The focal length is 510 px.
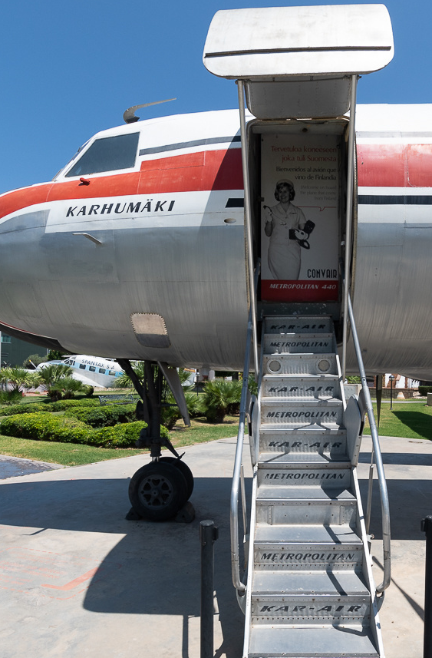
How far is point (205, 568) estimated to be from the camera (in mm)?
3221

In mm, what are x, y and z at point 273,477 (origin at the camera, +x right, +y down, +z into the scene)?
(559, 1452, 4825)

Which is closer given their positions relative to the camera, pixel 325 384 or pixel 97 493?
pixel 325 384

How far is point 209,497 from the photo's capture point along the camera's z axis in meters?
9.03

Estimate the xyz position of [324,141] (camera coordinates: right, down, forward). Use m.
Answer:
(1.36, -2.32, 6.61)

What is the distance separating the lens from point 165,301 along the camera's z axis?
249 inches

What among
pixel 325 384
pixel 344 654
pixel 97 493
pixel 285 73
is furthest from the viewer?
pixel 97 493

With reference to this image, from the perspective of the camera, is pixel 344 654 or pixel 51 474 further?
pixel 51 474

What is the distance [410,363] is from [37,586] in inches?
203

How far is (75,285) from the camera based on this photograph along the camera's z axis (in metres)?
6.56

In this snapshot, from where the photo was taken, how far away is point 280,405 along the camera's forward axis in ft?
17.5

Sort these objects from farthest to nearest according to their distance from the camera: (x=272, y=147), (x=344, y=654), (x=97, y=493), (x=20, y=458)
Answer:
(x=20, y=458), (x=97, y=493), (x=272, y=147), (x=344, y=654)

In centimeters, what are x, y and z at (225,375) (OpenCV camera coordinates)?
(55, 284, 3018)

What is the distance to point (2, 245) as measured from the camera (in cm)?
689

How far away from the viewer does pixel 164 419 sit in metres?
19.9

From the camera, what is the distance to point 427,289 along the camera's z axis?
583 cm

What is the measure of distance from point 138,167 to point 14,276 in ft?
7.04

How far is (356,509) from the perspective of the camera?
4.38m

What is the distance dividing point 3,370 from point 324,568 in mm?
29618

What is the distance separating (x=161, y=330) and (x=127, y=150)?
2359 millimetres

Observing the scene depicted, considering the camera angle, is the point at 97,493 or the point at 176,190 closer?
the point at 176,190

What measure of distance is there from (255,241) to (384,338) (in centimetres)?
196

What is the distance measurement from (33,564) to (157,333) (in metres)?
3.18
